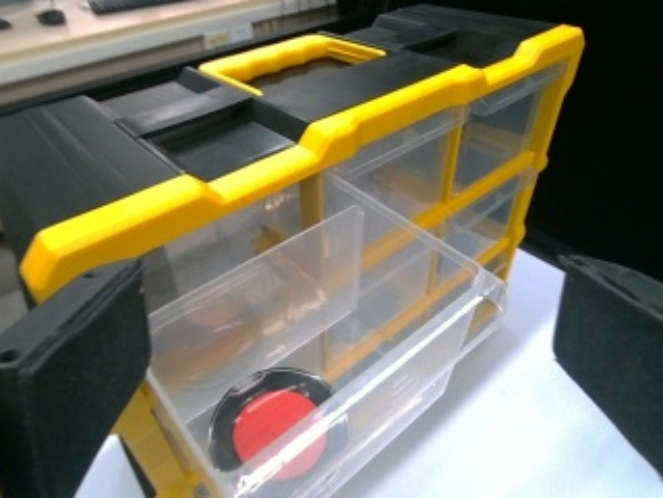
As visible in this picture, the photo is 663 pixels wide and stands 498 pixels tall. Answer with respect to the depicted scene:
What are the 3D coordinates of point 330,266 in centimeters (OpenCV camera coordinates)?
(-0.1, 0.9, 22.1)

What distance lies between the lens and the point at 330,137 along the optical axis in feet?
0.699

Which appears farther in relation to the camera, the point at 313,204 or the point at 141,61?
the point at 141,61

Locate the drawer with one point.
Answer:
(332, 343)

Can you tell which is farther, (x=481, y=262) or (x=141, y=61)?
(x=141, y=61)

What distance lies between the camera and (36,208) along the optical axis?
0.167 metres

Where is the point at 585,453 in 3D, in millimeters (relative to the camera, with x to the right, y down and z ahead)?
(227, 184, 415)

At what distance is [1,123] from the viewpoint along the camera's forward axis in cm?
23.3

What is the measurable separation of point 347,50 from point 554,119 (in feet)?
0.613

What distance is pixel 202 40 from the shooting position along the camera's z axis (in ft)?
4.218

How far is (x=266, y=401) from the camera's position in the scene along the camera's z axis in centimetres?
20.9

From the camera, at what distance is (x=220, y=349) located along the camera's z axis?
0.221m

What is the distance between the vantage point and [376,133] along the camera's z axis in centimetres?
23.6

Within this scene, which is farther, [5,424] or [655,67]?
[655,67]

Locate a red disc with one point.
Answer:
(280, 430)

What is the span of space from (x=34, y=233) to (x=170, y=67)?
925mm

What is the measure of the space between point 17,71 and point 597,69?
126.9 cm

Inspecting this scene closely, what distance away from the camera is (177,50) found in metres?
1.265

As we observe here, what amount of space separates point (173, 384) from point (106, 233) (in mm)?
92
